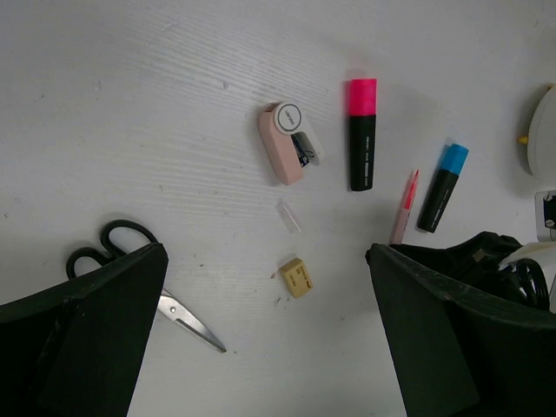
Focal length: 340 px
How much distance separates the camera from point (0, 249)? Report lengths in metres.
0.221 m

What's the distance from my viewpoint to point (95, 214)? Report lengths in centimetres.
24.2 cm

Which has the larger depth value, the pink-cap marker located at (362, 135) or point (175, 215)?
the pink-cap marker located at (362, 135)

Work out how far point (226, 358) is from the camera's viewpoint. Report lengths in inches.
12.5 in

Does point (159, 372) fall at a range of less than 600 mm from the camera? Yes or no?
yes

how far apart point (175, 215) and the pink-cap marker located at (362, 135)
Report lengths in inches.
7.3 in

